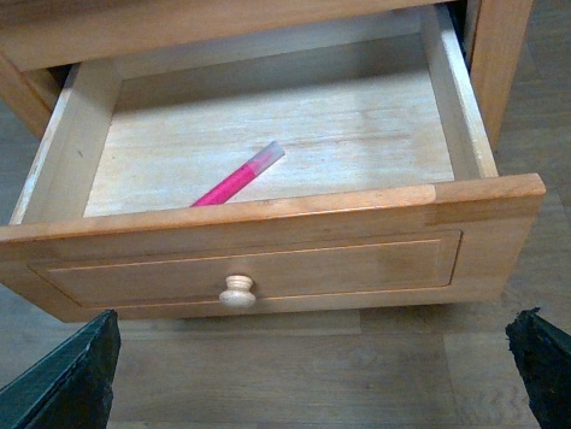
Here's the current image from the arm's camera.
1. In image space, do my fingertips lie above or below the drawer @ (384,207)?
Below
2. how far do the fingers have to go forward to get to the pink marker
13 inches
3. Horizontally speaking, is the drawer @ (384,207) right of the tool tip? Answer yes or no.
Yes
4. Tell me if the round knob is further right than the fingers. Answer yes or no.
No
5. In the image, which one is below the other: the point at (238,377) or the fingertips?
The point at (238,377)
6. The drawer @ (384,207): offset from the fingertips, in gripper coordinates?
2 inches right, then 2 inches down, then 6 inches forward
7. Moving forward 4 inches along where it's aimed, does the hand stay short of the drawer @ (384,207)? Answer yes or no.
Yes
